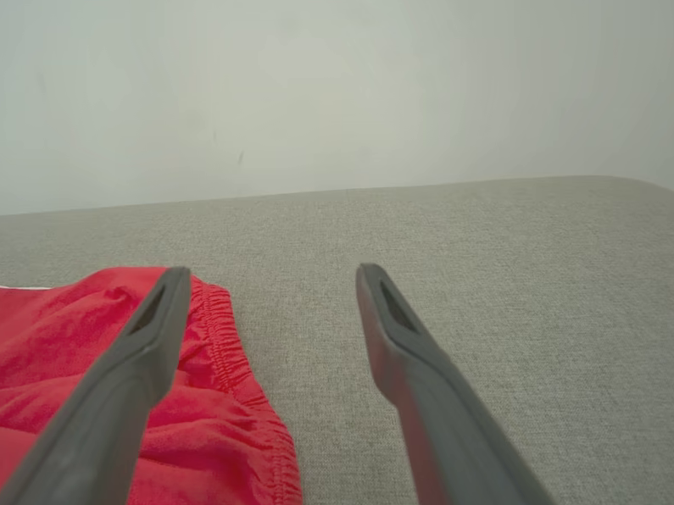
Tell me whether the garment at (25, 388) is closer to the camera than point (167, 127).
yes
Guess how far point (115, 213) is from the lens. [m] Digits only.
0.438
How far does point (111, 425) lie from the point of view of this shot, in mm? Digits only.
64
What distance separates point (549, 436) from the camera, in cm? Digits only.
19.9
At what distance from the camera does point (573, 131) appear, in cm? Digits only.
62.7
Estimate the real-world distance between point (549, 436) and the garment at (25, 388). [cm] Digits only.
25.5
